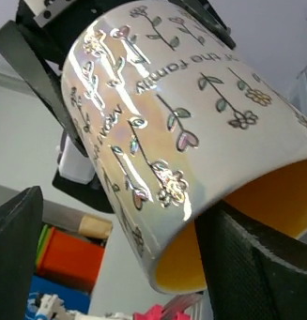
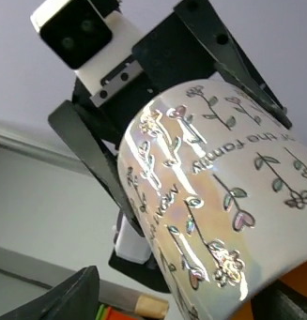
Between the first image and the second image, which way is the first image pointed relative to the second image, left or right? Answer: right
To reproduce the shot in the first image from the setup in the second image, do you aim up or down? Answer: down
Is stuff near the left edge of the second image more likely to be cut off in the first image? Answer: yes
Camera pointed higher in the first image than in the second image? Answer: no
